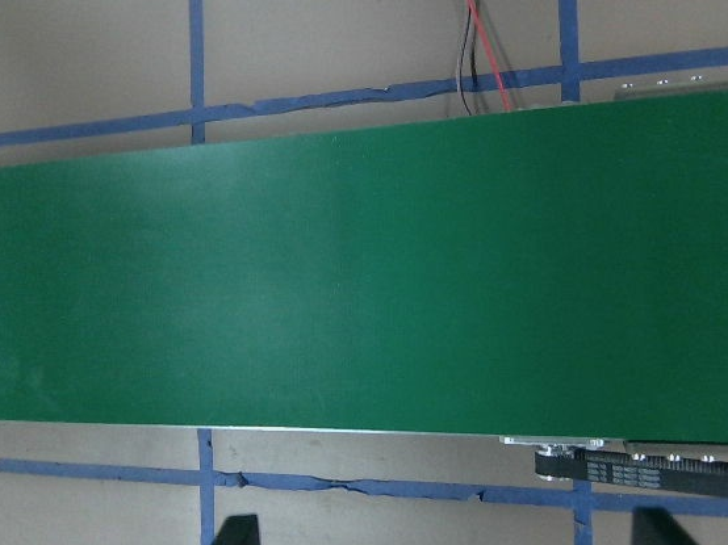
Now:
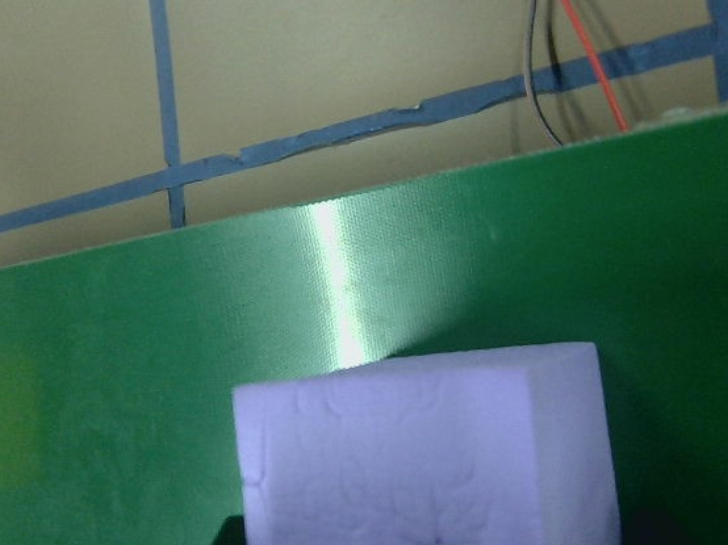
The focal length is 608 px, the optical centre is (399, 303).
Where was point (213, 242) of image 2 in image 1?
[264, 151]
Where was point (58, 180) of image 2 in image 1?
[91, 107]
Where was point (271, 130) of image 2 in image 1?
[280, 91]
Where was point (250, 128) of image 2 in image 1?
[264, 87]
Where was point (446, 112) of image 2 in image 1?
[404, 94]
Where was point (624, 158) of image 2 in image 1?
[509, 124]
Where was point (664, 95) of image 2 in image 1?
[533, 101]
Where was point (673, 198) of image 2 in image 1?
[530, 146]
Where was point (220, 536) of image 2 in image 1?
on the gripper
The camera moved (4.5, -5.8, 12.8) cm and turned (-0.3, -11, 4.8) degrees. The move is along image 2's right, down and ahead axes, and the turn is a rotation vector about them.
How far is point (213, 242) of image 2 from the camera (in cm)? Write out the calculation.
Match in image 1: (264, 151)
Lens distortion: small
Corrected for the turn = (264, 151) rotated by (0.3, 11, -4.8) degrees = (371, 158)
Disparity in x = 371 − 213 = 158 px
Pixels from centre = 371 − 399 = -28 px
Depth = (focal length × move right − pixels from centre × move ahead) ÷ disparity = (608 × 4.5 − (-28) × 12.8) ÷ 158 = (2736 − (-358.4)) ÷ 158 = 3094.4 ÷ 158 = 19.6 cm
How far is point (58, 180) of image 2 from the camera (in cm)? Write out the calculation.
Match in image 1: (91, 107)
Lens distortion: small
Corrected for the turn = (91, 107) rotated by (0.3, 11, -4.8) degrees = (212, 138)
Disparity in x = 212 − 58 = 154 px
Pixels from centre = 212 − 399 = -187 px
Depth = (focal length × move right − pixels from centre × move ahead) ÷ disparity = (608 × 4.5 − (-187) × 12.8) ÷ 154 = (2736 − (-2393.6)) ÷ 154 = 5129.6 ÷ 154 = 33.3 cm
